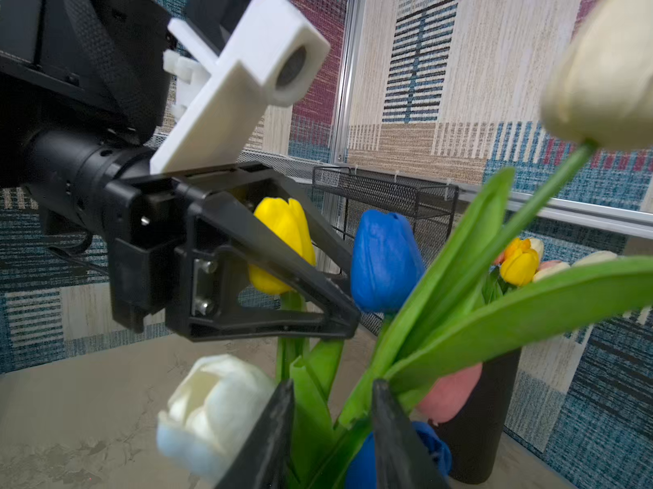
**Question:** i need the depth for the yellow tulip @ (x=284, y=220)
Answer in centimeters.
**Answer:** Around 12.6 cm

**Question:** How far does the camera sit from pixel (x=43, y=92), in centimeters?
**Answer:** Around 14.9 cm

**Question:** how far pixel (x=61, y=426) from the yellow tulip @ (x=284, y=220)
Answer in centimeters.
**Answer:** Around 51.6 cm

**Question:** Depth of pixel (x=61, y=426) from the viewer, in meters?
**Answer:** Around 0.401 m

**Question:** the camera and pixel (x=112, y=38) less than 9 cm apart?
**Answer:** No

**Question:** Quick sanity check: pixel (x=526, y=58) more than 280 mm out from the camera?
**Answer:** Yes

